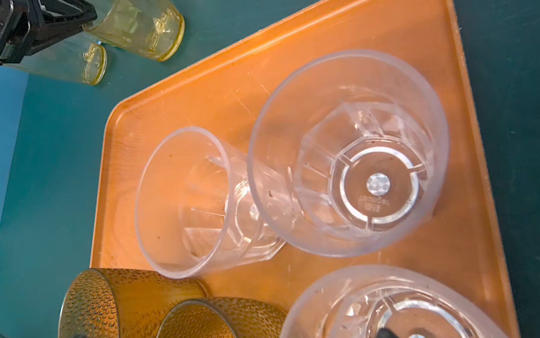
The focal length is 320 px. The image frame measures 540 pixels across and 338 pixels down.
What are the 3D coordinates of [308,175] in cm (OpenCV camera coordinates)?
(2.2, 0.4, 20.4)

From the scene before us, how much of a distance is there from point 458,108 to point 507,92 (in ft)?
0.076

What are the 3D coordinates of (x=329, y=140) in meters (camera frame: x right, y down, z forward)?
(0.035, -0.017, 0.206)

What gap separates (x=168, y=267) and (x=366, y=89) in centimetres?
14.3

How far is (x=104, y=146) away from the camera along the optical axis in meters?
0.391

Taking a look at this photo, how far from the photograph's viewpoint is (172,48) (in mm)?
365

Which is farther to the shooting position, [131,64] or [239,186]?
[131,64]

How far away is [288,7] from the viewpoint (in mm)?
292

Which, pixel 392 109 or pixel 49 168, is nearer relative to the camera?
pixel 392 109

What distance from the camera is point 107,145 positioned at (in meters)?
0.394

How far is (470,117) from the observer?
193 millimetres

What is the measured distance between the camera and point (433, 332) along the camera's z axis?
7.28 inches

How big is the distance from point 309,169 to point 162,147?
0.096 m

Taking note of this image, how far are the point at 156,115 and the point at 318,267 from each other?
248 mm

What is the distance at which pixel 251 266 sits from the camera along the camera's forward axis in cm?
25.4

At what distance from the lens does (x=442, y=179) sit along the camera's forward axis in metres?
0.120

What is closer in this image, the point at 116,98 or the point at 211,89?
the point at 211,89
